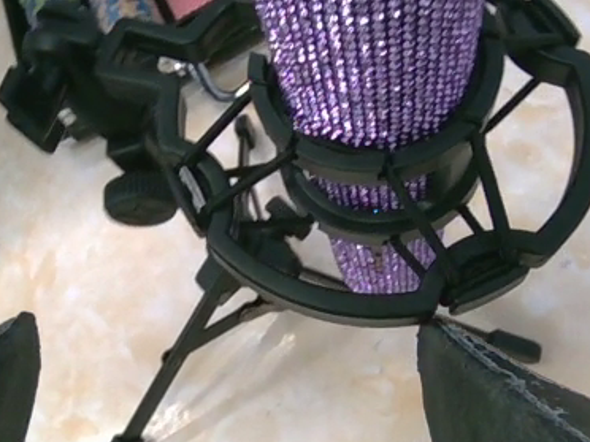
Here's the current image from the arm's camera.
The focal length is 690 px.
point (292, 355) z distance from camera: 320 mm
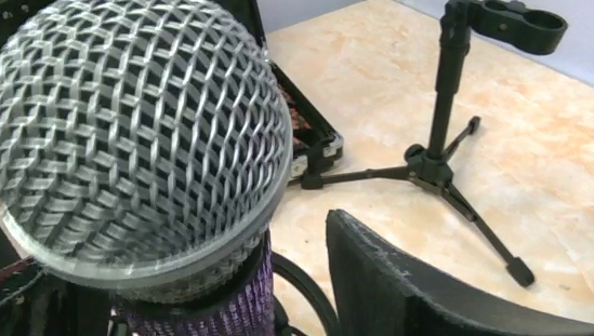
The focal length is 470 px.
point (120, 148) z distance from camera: 65 mm
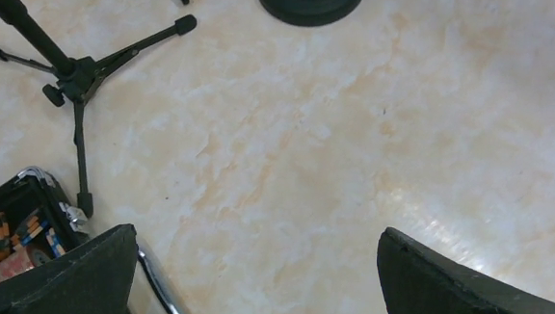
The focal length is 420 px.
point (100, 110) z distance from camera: 391 mm
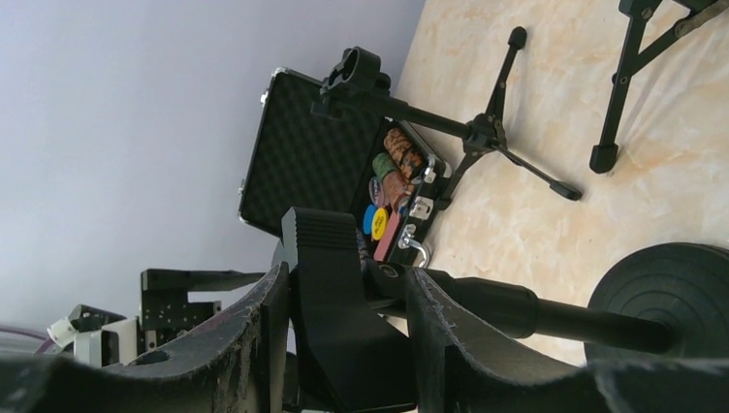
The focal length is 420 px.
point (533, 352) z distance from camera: 76 mm
